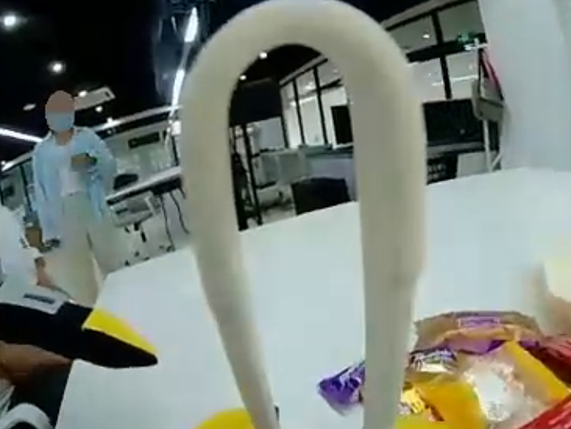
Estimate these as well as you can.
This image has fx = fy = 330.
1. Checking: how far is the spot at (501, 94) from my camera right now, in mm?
Measured from the camera, the spot at (501, 94) is 2055 mm away.
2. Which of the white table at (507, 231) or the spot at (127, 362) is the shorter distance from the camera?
Of the white table at (507, 231) and the spot at (127, 362), the camera is closer to the spot at (127, 362).
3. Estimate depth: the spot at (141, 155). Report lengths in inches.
The depth of the spot at (141, 155) is 197 in.
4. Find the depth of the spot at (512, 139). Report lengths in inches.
Along the camera's viewing axis, the spot at (512, 139) is 82 in out.
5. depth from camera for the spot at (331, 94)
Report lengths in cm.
The distance between the lens and the spot at (331, 94) is 462 cm.
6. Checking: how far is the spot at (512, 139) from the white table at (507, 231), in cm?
From the spot at (512, 139) to the white table at (507, 231) it is 236 cm.
